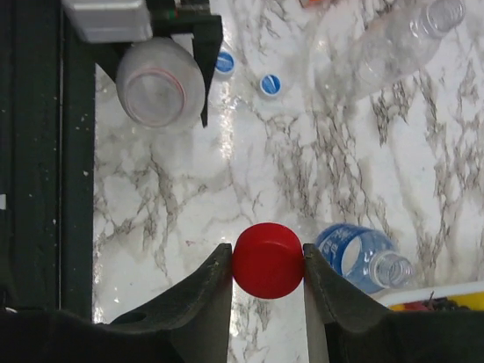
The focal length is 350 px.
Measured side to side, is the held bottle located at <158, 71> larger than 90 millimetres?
nope
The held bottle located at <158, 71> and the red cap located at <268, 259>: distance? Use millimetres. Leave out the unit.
149
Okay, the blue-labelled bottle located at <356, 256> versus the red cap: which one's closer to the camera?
red cap
